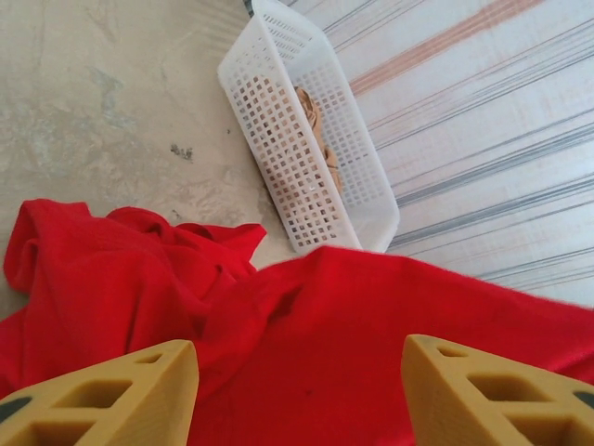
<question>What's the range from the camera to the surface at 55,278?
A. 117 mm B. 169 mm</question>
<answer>B</answer>
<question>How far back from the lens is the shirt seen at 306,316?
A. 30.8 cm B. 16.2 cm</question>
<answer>B</answer>
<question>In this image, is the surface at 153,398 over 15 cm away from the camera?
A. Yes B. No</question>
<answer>B</answer>
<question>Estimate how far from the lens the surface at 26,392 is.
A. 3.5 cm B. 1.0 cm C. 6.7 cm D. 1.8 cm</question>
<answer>C</answer>
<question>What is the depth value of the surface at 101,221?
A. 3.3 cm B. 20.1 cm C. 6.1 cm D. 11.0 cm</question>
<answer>B</answer>
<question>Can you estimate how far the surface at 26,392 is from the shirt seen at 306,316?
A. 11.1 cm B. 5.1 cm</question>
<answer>A</answer>
